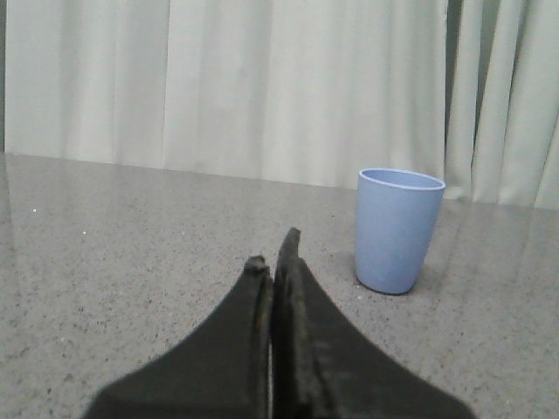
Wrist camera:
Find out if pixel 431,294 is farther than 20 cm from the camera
Yes
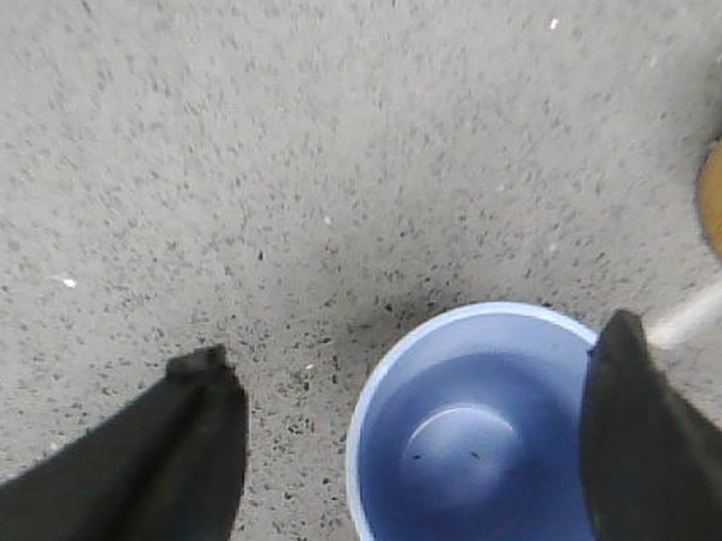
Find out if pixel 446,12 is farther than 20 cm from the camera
Yes
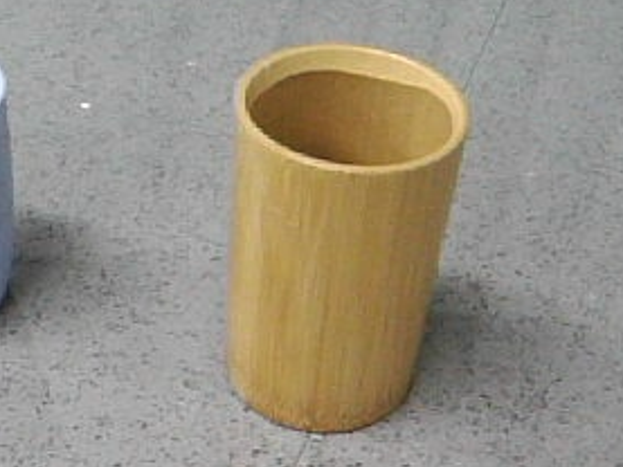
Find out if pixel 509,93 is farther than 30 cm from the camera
Yes
